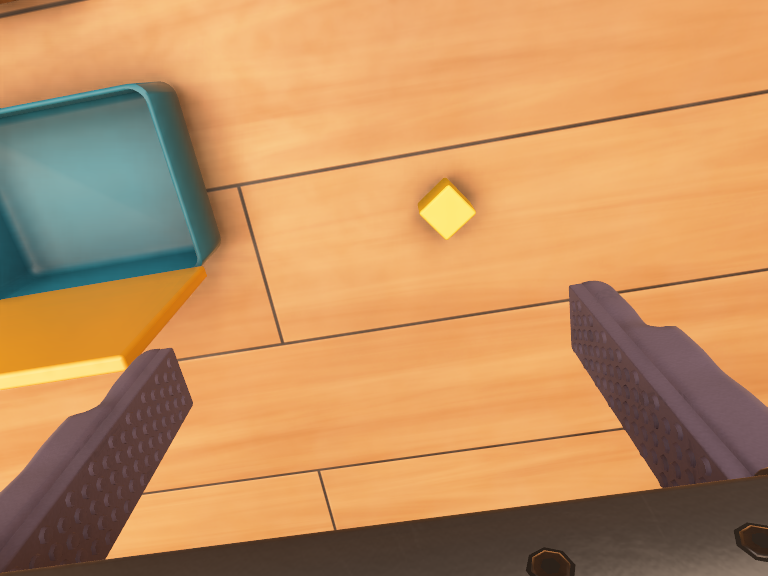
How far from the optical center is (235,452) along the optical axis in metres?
0.43

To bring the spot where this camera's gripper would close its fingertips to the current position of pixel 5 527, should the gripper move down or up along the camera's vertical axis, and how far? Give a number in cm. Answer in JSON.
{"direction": "down", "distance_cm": 2.5}

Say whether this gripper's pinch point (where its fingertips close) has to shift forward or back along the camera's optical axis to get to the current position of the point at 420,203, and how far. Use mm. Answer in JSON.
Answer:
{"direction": "forward", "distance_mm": 193}

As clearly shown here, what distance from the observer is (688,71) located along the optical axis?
0.32 m

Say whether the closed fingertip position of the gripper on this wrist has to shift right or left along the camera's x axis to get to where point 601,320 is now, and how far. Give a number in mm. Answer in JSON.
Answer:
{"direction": "right", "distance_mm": 54}

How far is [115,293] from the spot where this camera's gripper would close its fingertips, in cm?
21.2

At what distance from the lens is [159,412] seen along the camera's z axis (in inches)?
5.44

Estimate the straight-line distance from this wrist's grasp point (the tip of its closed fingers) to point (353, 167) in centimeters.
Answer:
21.6

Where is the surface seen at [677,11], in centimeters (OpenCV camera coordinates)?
(17.0, -16.0, 31.0)

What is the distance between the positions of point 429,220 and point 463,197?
2.6 centimetres

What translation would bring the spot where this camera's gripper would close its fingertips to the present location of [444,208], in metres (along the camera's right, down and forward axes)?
(0.041, -0.066, 0.177)

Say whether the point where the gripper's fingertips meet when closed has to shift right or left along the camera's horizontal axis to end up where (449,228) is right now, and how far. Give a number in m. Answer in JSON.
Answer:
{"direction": "right", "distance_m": 0.044}

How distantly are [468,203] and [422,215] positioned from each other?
0.096 ft

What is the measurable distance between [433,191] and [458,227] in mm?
29

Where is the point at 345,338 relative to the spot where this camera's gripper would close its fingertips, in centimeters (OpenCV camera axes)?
(-2.5, 2.0, 24.2)

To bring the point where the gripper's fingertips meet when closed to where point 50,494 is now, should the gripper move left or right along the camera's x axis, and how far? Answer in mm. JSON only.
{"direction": "left", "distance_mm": 59}

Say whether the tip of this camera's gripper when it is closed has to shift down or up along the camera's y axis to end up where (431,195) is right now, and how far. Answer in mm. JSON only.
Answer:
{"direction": "up", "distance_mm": 75}

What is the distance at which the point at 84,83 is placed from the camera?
326mm

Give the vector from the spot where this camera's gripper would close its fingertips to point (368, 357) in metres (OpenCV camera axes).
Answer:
(-0.008, 0.035, 0.248)

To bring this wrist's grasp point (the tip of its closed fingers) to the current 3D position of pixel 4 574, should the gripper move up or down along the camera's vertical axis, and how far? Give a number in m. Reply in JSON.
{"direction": "down", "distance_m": 0.019}
